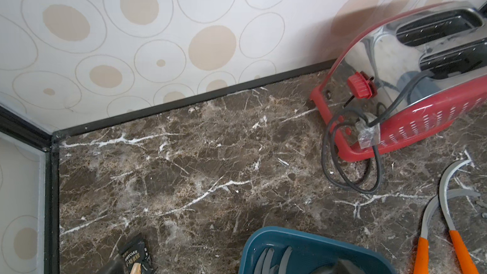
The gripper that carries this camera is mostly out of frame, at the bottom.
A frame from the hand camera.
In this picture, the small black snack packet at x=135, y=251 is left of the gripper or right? Left, that's it.
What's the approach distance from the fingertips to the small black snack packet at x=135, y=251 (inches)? 8.0 inches forward.
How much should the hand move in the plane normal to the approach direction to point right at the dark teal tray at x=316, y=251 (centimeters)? The in-plane displacement from the gripper axis to the dark teal tray at x=316, y=251 amounts to 16.1 centimeters right and 23.9 centimeters down.
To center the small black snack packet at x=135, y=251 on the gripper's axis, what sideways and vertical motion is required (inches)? The gripper should go 6.6 inches left and 9.3 inches down.
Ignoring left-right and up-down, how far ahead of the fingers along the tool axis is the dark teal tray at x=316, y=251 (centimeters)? The dark teal tray at x=316, y=251 is 20.6 centimeters ahead.
